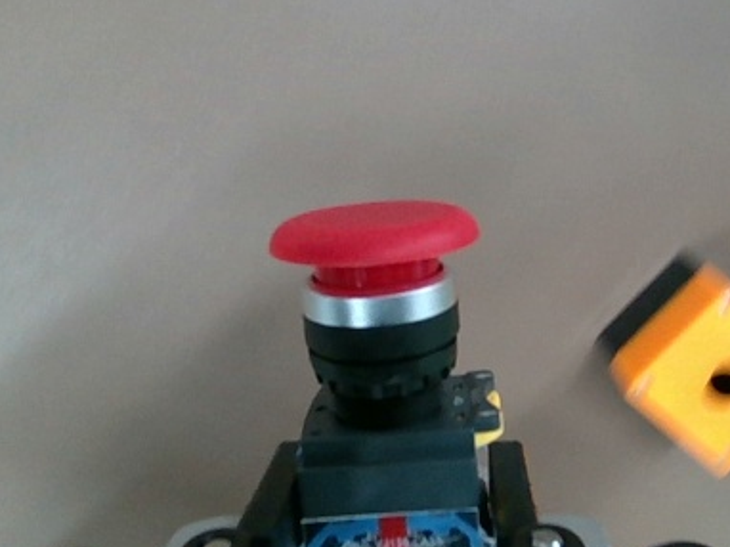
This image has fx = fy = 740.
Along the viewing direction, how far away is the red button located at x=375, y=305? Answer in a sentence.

It's roughly 13.5 cm from the lens.

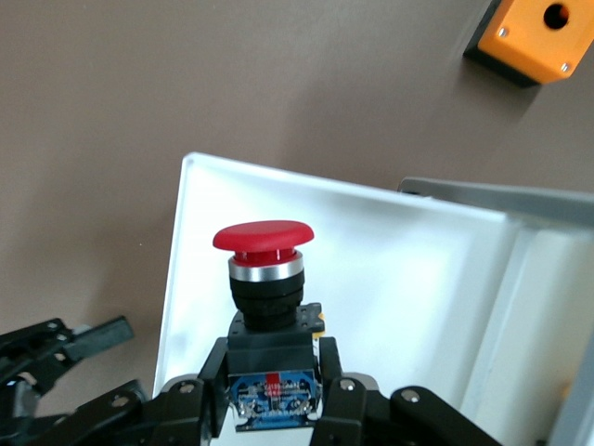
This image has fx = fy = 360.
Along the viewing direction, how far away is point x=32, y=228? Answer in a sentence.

It's roughly 40.7 cm from the lens.

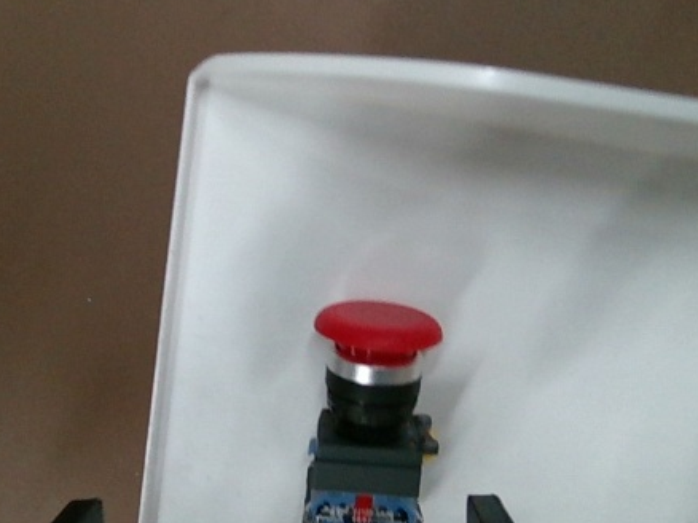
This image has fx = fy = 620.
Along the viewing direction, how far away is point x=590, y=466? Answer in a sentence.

It's roughly 23.2 cm from the lens.

